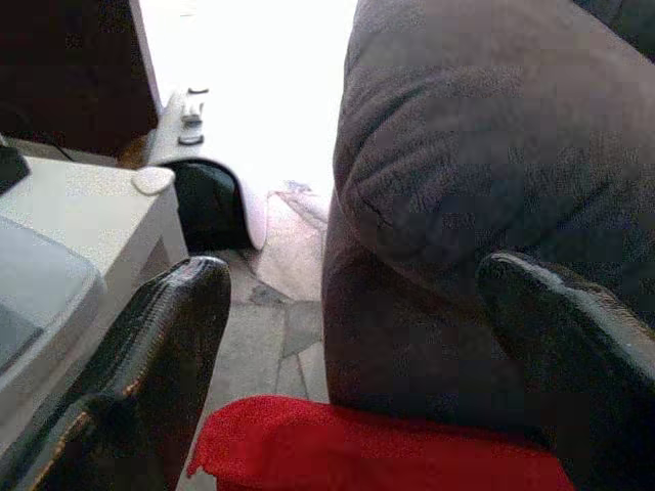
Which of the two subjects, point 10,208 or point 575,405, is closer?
point 575,405

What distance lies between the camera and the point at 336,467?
0.330 m

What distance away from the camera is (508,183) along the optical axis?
0.172 meters

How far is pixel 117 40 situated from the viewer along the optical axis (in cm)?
88.4

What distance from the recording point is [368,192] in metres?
0.191

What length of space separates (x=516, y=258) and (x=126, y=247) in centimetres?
41.4

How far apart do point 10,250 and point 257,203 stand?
20.02 inches

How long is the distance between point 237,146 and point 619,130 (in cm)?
69.2

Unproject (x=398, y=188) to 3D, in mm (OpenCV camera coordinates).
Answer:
(29, -25, 182)

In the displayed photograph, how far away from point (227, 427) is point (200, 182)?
565mm

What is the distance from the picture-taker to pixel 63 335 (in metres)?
0.311

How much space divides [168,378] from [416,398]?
1.052 ft

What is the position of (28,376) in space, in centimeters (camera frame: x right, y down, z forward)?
(-21.3, 9.1, 28.6)

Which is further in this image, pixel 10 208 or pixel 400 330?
pixel 10 208

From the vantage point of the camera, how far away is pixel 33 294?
0.309 m

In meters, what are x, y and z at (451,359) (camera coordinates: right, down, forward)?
(0.087, 0.083, 0.303)

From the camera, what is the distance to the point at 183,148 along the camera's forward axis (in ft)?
2.474

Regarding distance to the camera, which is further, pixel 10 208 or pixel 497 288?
pixel 10 208

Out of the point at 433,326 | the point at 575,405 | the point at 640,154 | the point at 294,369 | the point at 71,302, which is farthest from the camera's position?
the point at 294,369

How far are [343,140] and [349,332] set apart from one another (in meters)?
0.145

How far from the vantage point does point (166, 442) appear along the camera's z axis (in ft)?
0.220

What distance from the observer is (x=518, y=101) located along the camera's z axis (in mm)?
182

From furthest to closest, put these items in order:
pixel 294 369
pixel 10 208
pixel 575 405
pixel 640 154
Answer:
pixel 294 369 → pixel 10 208 → pixel 640 154 → pixel 575 405
